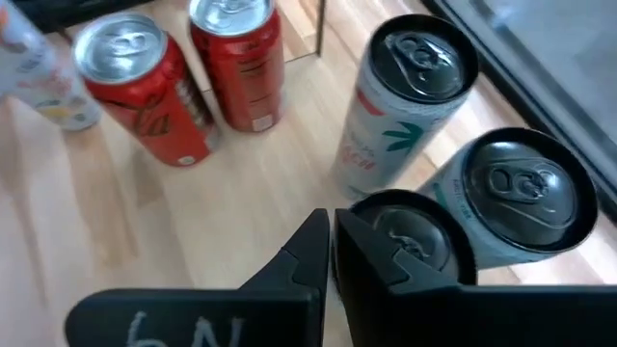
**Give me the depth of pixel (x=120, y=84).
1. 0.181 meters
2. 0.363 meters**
1

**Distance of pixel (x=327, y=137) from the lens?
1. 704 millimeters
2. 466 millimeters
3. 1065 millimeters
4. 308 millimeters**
4

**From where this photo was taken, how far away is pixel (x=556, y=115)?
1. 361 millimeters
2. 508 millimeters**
1

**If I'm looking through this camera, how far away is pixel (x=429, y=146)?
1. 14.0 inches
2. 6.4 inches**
1

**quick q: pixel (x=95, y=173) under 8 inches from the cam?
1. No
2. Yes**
1

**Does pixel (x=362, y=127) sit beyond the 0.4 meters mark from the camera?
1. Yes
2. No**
2

